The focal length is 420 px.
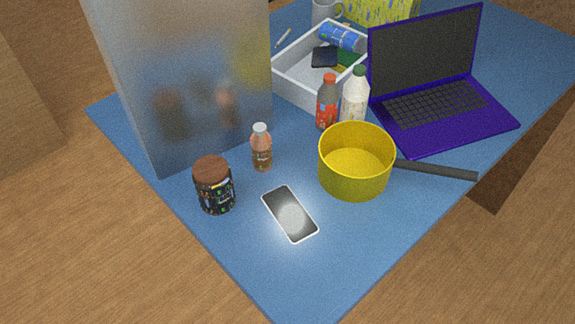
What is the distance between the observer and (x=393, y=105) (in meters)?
1.138

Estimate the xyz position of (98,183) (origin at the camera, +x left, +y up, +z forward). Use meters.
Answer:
(0.965, -0.110, 2.164)

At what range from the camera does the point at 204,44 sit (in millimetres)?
811

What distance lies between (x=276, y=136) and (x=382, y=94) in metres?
0.314

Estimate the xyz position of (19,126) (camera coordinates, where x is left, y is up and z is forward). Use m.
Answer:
(1.319, 0.174, 2.079)

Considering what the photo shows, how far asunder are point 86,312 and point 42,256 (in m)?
0.372

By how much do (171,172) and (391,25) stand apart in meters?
0.642

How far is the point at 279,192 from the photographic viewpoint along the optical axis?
0.969 metres

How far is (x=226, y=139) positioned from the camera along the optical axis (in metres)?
1.028

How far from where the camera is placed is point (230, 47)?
0.848 m

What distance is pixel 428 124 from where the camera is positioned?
3.592 feet

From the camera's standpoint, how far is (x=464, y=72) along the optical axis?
1210 mm

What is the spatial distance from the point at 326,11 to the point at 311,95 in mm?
376

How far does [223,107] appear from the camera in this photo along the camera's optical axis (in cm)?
95.0

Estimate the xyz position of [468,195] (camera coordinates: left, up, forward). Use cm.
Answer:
(-88.5, -16.5, 208.8)

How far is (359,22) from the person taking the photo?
1.397 m

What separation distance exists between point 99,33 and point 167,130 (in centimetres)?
26.3

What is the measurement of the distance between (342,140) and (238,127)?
0.835 ft
